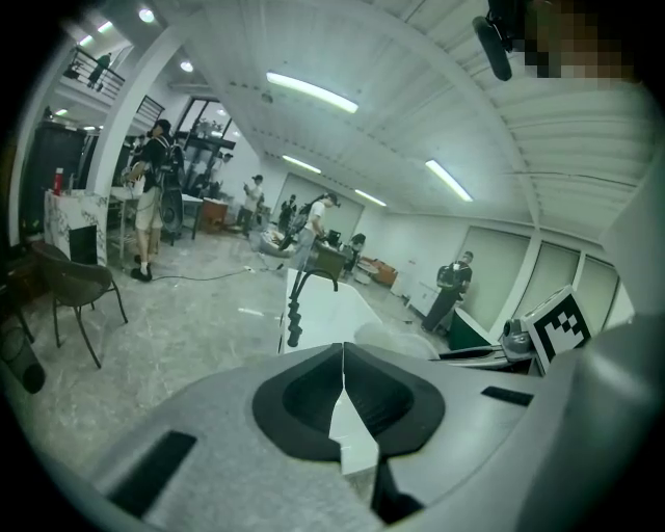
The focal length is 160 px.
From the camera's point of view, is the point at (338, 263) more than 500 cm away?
No.

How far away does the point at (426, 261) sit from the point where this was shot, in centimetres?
The point at (426, 261) sits about 402.8 cm away.

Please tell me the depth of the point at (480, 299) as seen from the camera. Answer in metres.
Somewhere near 2.504 m.

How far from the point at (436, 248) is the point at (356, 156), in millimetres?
The distance is about 3116 mm.

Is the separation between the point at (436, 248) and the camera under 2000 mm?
No.

